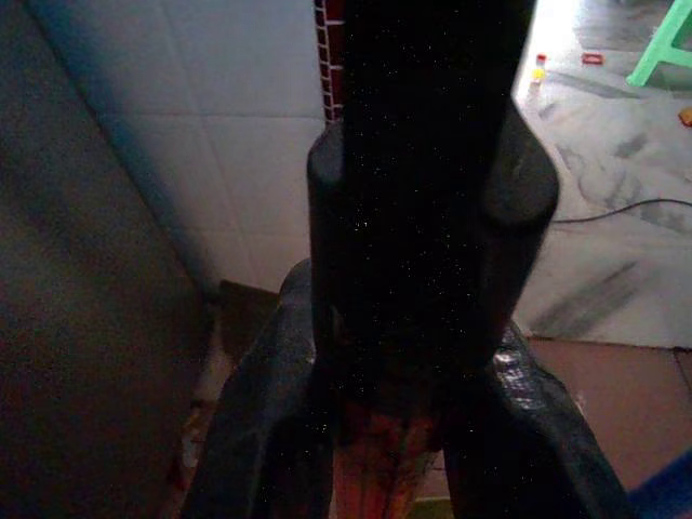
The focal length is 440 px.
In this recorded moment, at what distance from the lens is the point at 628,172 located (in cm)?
116.6

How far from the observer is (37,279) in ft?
1.434

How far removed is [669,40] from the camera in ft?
4.387

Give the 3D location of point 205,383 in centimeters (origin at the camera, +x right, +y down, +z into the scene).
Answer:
(-26.5, 23.0, 80.9)

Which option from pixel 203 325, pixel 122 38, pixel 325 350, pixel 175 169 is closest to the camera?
pixel 325 350

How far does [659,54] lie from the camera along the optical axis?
1365mm

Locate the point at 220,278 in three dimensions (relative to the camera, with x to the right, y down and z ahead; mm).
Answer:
(-263, 41, 891)

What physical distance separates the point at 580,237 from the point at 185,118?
0.889 meters

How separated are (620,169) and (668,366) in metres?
0.572

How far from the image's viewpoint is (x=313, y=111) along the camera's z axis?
1.770ft

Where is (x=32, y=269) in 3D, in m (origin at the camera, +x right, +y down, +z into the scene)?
(-0.312, 0.012, 0.432)

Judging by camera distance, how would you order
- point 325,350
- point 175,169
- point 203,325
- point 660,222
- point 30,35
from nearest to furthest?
point 325,350
point 30,35
point 175,169
point 203,325
point 660,222

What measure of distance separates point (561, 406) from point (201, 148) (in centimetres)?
63.2

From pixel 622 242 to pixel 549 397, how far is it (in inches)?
44.36

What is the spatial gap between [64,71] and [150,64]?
97mm

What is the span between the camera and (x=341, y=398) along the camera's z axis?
70mm

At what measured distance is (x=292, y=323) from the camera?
71 millimetres

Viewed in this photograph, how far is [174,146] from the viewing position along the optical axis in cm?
62.6

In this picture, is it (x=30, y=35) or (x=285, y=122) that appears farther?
(x=285, y=122)

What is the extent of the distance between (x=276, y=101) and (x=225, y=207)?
0.773 feet

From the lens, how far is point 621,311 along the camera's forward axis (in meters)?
0.904

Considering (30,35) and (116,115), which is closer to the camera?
(30,35)
